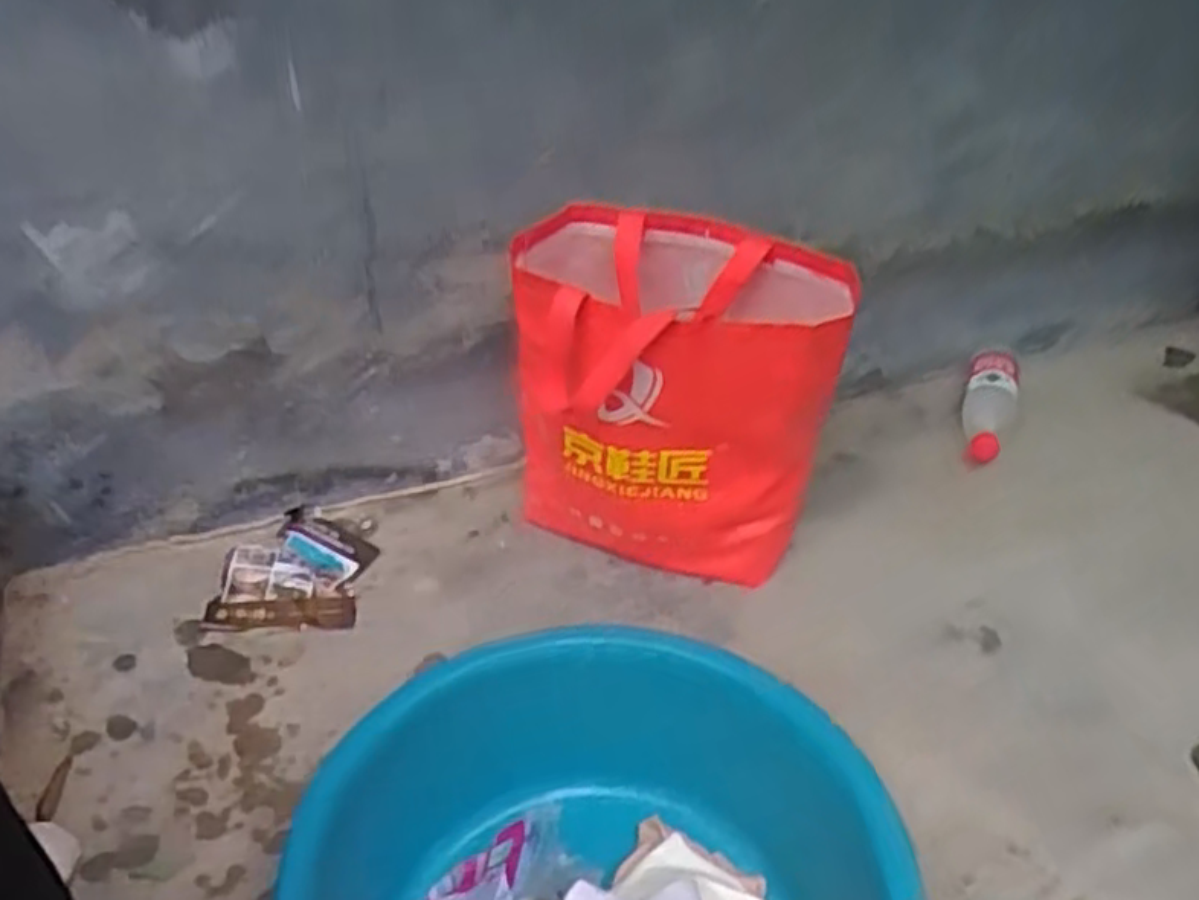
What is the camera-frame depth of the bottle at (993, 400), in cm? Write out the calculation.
Opposite edges: (997, 349), (981, 464)
Actual size parallel to the image plane ≈ 14.2 cm
Apparent size = √((997 − 981)² + (464 − 349)²) = 116 px
Focal length ≈ 1000 px
Distance = focal length × actual size ÷ apparent size = 1000 × 14.2 ÷ 116 = 122.4 cm
